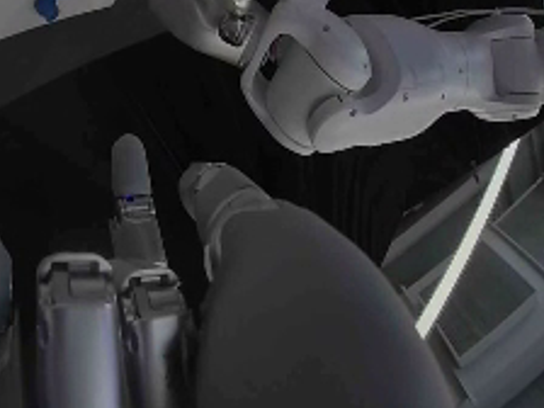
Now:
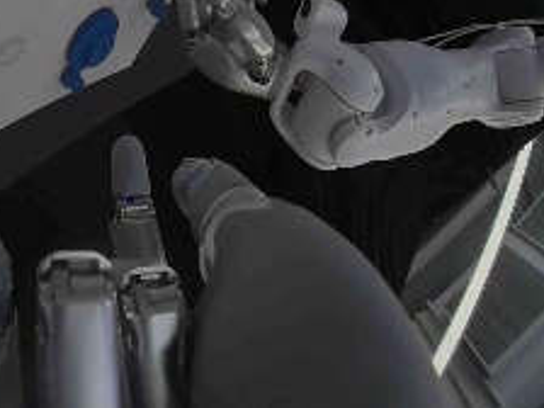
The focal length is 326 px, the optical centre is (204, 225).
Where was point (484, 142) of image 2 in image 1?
[471, 134]
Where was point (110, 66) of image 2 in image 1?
[88, 0]
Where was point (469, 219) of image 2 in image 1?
[449, 212]
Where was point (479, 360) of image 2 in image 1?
[450, 350]
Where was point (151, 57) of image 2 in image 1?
[131, 0]
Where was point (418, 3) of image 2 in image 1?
out of view
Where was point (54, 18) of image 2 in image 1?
out of view
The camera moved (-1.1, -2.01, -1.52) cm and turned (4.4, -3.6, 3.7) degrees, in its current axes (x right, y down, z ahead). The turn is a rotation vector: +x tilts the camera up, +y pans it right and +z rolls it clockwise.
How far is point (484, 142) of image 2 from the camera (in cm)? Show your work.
Match in image 1: (471, 134)
Lens distortion: too large to triangulate
Depth ≈ 110.0 cm
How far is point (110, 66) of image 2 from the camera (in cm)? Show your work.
Match in image 1: (88, 0)
Lens distortion: too large to triangulate
Depth ≈ 39.8 cm
